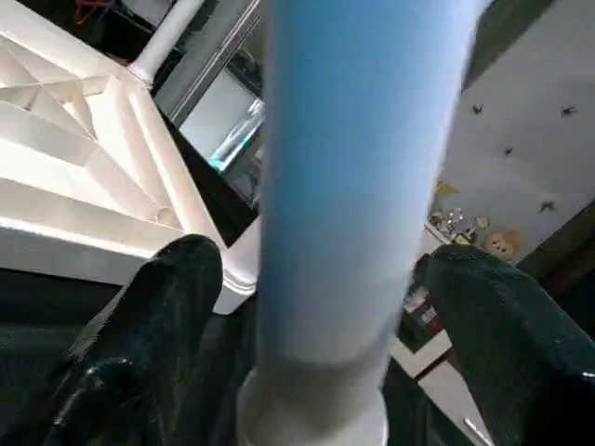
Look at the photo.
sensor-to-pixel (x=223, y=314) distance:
38 centimeters
